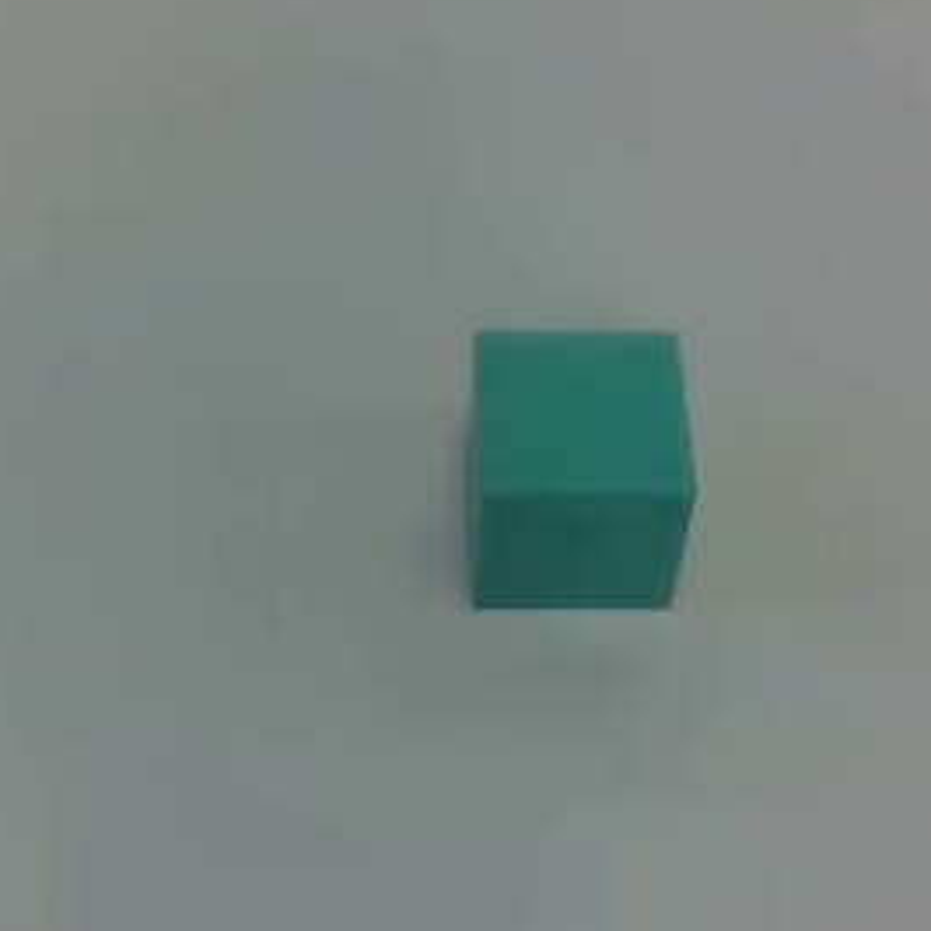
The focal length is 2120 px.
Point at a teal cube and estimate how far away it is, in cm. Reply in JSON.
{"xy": [579, 460], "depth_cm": 39.6}
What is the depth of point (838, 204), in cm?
48.6
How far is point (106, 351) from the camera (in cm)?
45.6
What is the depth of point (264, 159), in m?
0.493
